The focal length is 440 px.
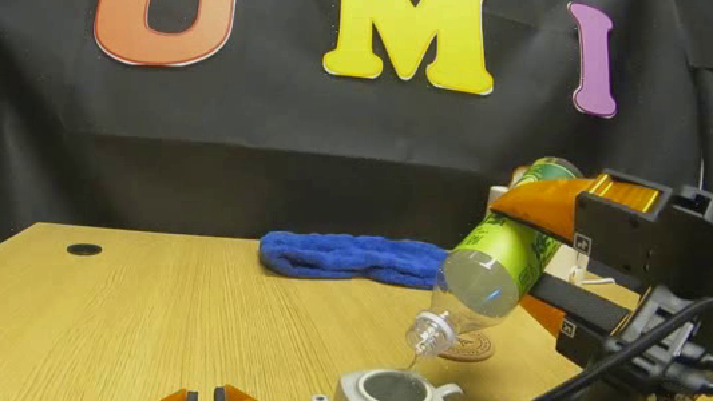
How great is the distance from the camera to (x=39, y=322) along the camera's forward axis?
0.294 metres

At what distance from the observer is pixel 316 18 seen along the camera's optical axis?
0.726 m

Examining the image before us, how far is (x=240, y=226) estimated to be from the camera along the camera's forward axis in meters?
0.719

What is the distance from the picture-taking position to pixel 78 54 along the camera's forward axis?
61.5 cm

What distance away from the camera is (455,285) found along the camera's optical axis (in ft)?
0.760

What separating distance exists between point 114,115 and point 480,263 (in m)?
0.668

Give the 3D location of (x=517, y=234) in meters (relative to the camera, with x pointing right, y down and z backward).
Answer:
(0.100, 0.021, -0.248)

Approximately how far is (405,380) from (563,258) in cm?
47.6

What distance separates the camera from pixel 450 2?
76.6 centimetres

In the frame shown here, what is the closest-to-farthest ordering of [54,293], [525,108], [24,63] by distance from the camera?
[54,293]
[24,63]
[525,108]

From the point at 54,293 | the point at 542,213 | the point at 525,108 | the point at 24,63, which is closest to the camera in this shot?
the point at 542,213

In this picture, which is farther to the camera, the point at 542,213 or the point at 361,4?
the point at 361,4

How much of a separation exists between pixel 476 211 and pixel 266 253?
0.431m

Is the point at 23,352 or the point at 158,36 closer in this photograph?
the point at 23,352

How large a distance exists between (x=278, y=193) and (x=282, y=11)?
0.382 meters

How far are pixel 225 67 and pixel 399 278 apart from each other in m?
0.489

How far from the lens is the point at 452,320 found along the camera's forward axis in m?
0.226

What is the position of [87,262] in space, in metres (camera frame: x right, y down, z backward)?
(-0.350, 0.095, -0.477)

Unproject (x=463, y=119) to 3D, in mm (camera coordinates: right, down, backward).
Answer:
(210, -168, -782)

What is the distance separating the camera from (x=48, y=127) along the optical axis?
612 millimetres

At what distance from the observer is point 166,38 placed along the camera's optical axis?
26.25 inches

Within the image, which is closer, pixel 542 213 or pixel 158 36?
pixel 542 213

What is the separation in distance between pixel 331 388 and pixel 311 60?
24.15 inches
